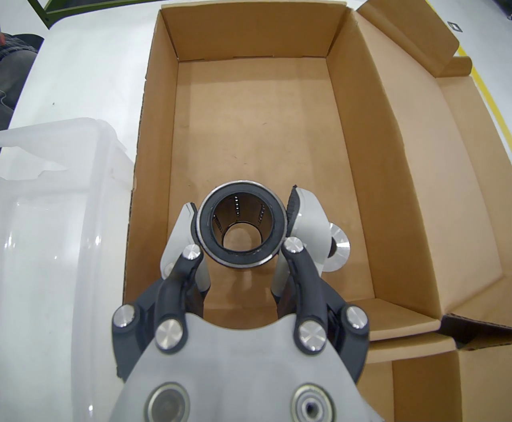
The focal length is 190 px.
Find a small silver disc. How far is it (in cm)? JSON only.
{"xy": [337, 248], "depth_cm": 14.1}
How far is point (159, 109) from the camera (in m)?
0.19
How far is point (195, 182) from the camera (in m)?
0.21
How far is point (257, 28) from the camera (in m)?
0.22
